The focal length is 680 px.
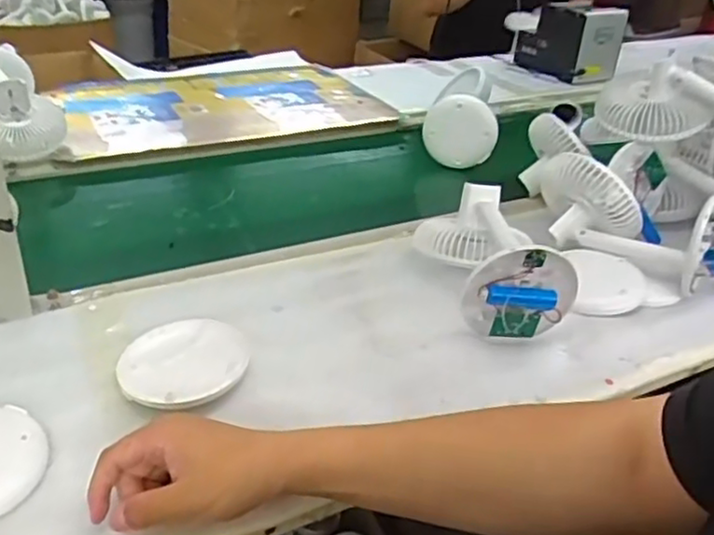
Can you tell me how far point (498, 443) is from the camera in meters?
0.448

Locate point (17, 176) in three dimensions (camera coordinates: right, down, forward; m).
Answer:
(-0.470, -0.125, 0.915)

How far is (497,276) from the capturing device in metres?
0.636

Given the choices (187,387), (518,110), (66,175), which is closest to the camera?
(187,387)

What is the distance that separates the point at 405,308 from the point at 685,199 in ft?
1.369

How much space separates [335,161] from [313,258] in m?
0.282

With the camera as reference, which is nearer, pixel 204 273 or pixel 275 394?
pixel 275 394

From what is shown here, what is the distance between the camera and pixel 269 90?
1.294 m

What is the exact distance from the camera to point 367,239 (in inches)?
32.29

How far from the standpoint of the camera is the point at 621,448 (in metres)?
0.431

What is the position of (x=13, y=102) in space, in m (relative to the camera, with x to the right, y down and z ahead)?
(-0.496, -0.238, 0.951)

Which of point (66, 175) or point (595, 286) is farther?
point (66, 175)

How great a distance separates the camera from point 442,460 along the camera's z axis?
1.487 feet

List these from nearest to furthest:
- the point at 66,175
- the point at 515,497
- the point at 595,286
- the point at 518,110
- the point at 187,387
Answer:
the point at 515,497
the point at 187,387
the point at 595,286
the point at 66,175
the point at 518,110

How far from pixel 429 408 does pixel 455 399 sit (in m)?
0.025

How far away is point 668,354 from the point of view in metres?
0.694

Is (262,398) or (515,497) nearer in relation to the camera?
(515,497)

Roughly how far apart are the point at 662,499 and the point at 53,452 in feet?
1.396

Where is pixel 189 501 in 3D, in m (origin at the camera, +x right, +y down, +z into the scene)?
(-0.111, 0.154, 0.446)

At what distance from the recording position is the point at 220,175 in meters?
0.978

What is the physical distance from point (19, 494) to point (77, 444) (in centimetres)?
5.7

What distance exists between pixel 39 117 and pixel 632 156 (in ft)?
2.669

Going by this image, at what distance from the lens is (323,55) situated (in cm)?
264.7
